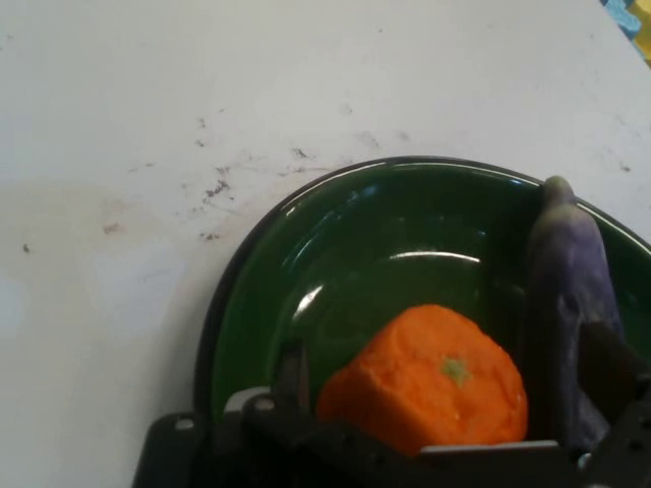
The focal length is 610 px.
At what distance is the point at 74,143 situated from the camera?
260 mm

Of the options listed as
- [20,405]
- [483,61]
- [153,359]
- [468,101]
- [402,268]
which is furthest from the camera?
[483,61]

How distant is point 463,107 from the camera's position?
0.358 meters

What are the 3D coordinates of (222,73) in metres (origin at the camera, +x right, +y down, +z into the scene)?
(-0.053, -0.087, 0.314)

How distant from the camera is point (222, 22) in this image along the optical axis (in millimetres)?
340

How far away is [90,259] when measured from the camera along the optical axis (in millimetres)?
229

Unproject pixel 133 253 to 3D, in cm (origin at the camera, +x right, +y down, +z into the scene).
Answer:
(-7.4, 0.4, 23.6)

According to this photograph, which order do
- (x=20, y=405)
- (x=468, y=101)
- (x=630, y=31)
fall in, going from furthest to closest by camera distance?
(x=630, y=31) → (x=468, y=101) → (x=20, y=405)

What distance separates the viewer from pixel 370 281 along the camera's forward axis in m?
0.256

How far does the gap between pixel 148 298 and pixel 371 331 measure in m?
0.086

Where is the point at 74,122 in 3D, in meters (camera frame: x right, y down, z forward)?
(-0.108, -0.052, 0.267)

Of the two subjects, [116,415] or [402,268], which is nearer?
[116,415]

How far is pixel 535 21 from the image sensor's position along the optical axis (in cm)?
44.7

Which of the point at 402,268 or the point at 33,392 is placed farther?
the point at 402,268

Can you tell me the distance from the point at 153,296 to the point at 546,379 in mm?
143

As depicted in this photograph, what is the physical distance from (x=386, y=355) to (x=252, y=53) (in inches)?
8.20

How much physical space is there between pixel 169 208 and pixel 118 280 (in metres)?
0.040

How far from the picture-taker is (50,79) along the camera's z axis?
27.8 centimetres

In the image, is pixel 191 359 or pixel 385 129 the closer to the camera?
pixel 191 359

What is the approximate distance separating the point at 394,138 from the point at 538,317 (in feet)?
0.424

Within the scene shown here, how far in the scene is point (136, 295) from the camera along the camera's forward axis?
22.6 centimetres

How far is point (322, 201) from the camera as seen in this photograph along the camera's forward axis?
9.43 inches

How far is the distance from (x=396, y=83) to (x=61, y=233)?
0.204 metres
